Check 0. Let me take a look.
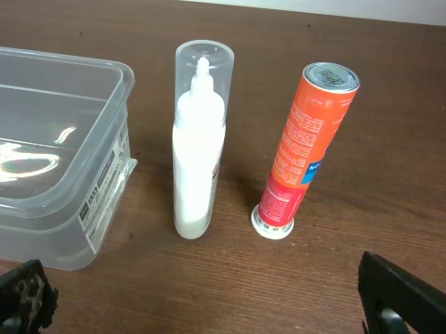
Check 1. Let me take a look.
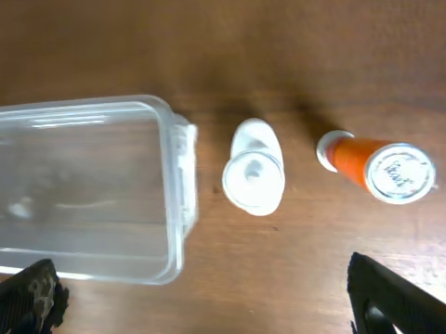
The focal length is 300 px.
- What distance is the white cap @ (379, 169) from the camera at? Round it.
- ~14 cm
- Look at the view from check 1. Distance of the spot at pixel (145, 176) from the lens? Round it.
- ~31 cm
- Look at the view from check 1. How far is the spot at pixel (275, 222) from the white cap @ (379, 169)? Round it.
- ~16 cm
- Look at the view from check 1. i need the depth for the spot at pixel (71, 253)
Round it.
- ~33 cm
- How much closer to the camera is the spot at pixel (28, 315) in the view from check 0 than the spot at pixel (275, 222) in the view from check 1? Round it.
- 22 cm
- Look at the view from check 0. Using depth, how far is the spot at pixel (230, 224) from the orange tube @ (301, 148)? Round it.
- ~10 cm
